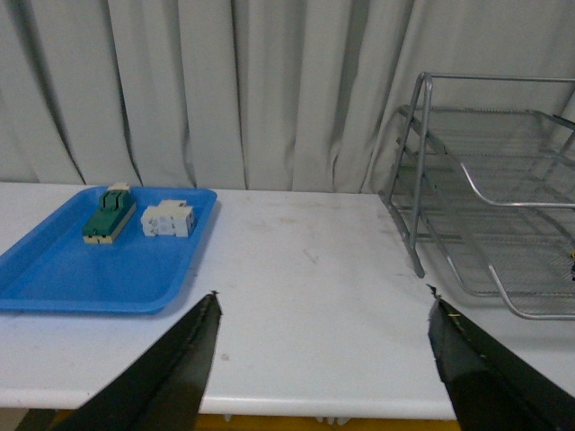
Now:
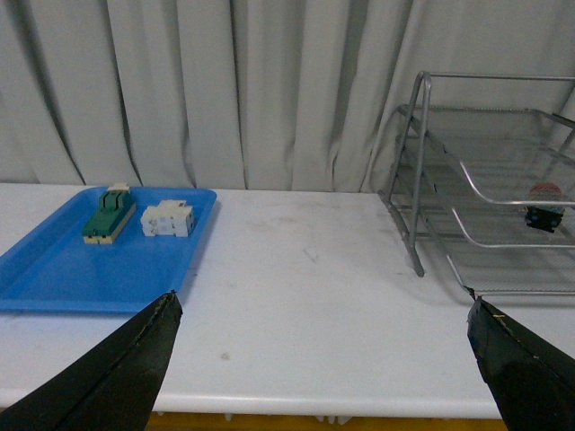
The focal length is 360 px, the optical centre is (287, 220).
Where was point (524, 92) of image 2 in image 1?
[525, 94]
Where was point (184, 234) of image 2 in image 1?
[184, 234]
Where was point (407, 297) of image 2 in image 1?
[407, 298]
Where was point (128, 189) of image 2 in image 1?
[128, 188]
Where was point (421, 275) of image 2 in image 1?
[422, 276]
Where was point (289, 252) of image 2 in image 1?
[289, 253]
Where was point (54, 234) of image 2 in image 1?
[54, 234]
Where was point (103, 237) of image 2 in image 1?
[103, 237]
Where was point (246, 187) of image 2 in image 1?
[246, 187]
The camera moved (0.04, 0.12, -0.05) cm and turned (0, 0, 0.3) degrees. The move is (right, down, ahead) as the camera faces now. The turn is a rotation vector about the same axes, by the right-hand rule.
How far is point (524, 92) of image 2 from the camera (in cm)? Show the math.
In image 1: (525, 94)
Lens distortion: small
With the camera's turn undone = (525, 94) rotated by (0, 0, -0.3) degrees = (524, 93)
Shift in y = 93 - 92 = 1 px, too small to triangulate
Estimated depth ≈ 62.7 cm
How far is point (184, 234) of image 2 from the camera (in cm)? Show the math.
In image 1: (184, 234)
Lens distortion: small
With the camera's turn undone = (184, 234) rotated by (0, 0, -0.3) degrees = (184, 235)
Shift in y = 235 - 234 = 1 px, too small to triangulate
Estimated depth ≈ 58.7 cm
